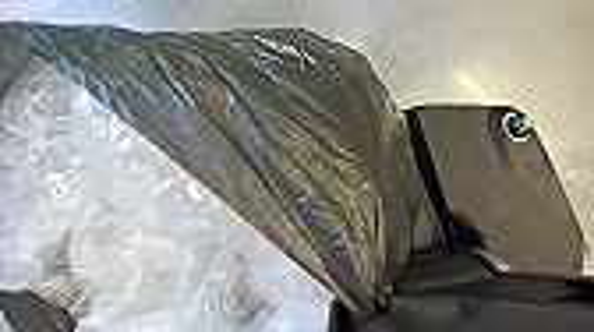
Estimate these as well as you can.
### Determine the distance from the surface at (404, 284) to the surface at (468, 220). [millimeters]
254 mm

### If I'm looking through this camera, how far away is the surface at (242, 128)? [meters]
0.136 m

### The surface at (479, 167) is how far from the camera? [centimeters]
53.9 cm

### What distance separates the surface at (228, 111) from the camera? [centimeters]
13.9 cm

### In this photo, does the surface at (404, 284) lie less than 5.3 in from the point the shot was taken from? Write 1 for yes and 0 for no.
0

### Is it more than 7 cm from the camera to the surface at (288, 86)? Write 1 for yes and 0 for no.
1

